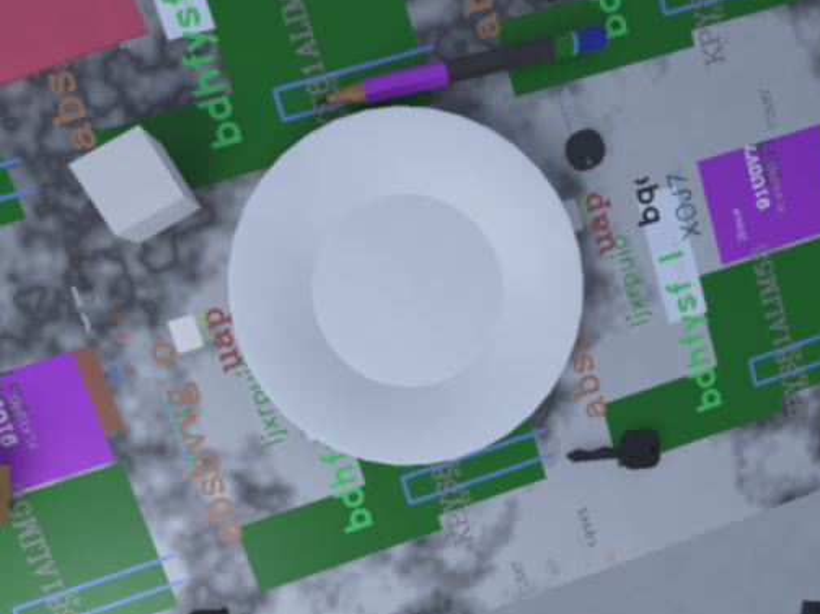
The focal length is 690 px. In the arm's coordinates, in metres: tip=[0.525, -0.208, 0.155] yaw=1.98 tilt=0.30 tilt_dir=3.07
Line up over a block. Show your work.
Block: at (134, 186)
Where the gripper would land: (417, 427)
Offset right in the image ≈ -0.115 m
Offset up in the image ≈ 0.109 m
Image right, in the arm's axes = (cos(yaw), sin(yaw)) = (cos(1.98), sin(1.98)) = (-0.398, 0.917)
Image up, in the arm's axes = (-sin(yaw), cos(yaw)) = (-0.917, -0.398)
Move = offset right × image right + offset up × image up = -0.115 × (-0.398, 0.917) + 0.109 × (-0.917, -0.398) = (-0.054, -0.149) m
Target = tip + move = (0.525, -0.208) + (-0.054, -0.149) = (0.471, -0.357) m
Length of the move = √((-0.054)² + (-0.149)²) = 0.158 m
Already lined up (within 0.02 m)? 0.158 ≥ 0.02, so no
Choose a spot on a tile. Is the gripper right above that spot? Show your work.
Tile: at (61, 2)
Where the gripper would land: (417, 427)
Offset right in the image ≈ -0.149 m
Offset up in the image ≈ 0.192 m
Image right, in the arm's axes = (cos(yaw), sin(yaw)) = (cos(1.98), sin(1.98)) = (-0.398, 0.917)
Image up, in the arm's axes = (-sin(yaw), cos(yaw)) = (-0.917, -0.398)
Move = offset right × image right + offset up × image up = -0.149 × (-0.398, 0.917) + 0.192 × (-0.917, -0.398) = (-0.117, -0.213) m
Target = tip + move = (0.525, -0.208) + (-0.117, -0.213) = (0.408, -0.421) m
Length of the move = √((-0.117)² + (-0.213)²) = 0.243 m
Lined up (within 0.02 m)? 0.243 ≥ 0.02, so no
